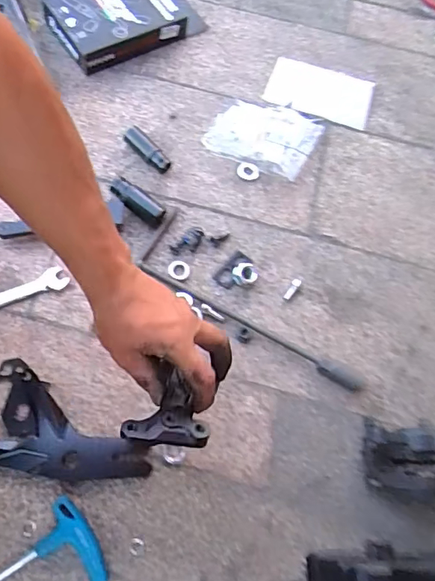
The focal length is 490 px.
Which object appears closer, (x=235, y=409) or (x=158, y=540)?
(x=158, y=540)

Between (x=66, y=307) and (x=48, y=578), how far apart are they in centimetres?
25.1

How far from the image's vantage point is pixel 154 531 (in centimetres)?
48.8

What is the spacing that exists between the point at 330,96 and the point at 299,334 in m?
0.37

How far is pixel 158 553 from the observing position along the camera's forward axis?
0.48 meters

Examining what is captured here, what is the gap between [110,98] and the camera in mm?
673

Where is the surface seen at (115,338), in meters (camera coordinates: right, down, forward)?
(-0.082, 0.037, 0.397)

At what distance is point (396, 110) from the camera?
0.74 m

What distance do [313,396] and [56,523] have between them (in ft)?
0.93

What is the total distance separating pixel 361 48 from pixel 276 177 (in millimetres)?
311

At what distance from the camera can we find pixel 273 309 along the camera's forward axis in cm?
58.9

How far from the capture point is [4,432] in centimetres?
49.9

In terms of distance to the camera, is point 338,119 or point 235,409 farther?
point 338,119

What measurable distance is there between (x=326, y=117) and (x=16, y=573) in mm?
657

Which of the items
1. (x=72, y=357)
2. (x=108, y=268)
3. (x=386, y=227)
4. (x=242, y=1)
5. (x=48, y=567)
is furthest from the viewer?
(x=242, y=1)

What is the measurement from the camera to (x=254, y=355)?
562 mm

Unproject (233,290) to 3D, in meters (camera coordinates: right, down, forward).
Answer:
(0.018, -0.001, 0.590)

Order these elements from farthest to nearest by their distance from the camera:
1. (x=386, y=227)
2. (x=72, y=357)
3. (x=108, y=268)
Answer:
(x=386, y=227) → (x=72, y=357) → (x=108, y=268)

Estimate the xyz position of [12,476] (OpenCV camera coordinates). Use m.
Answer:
(-0.198, 0.177, 0.484)

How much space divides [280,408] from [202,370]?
0.577 ft

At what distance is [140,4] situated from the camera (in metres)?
0.69

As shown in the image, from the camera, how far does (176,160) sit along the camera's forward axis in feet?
2.12

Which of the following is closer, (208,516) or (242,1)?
(208,516)
